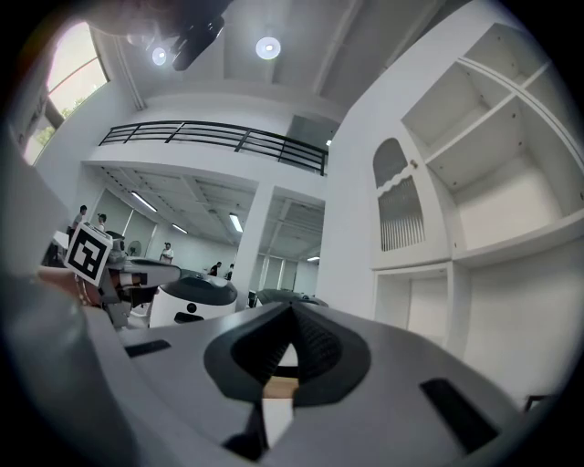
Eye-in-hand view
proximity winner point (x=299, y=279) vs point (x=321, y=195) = point (x=321, y=195)
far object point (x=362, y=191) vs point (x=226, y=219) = point (x=226, y=219)
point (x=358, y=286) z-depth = 0.87 m
